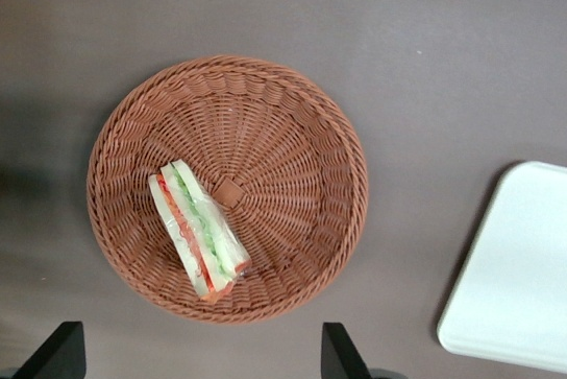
Operator: Find the gripper-frame vertical offset from the pointing axis to the basket near 296,129. Report lengths in centimeters.
Robot: 7.8 cm up
Operator: How far forward of the tool tip is the basket near 296,129, along the tool axis? Report lengths in centimeters.
Robot: about 29.8 cm
Operator: How far must I translate sideways so my jaws align with the sandwich near 199,229? Report lengths in centimeters.
Robot: 2.3 cm left
Operator: Compute the lateral displacement of the basket near 296,129 from the center of the fingertips. Report lengths in centimeters.
Robot: 8.0 cm right
